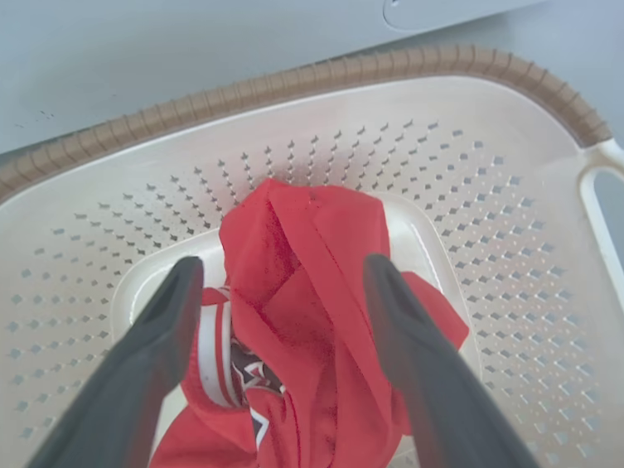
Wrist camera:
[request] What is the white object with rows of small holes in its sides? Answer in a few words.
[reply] A laundry basket
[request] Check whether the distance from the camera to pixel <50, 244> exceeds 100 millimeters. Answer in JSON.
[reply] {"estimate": true}
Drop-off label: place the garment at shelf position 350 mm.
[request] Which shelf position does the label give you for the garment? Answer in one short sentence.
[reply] The label gives shelf position 350 mm.
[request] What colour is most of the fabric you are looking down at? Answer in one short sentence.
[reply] The fabric is mostly red.
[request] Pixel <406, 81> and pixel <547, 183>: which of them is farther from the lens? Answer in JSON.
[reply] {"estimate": "pixel <547, 183>"}
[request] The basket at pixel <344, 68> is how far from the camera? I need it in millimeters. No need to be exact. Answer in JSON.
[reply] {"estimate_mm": 174}
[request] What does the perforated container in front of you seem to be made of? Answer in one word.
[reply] Plastic
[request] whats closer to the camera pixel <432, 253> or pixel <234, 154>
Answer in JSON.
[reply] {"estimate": "pixel <234, 154>"}
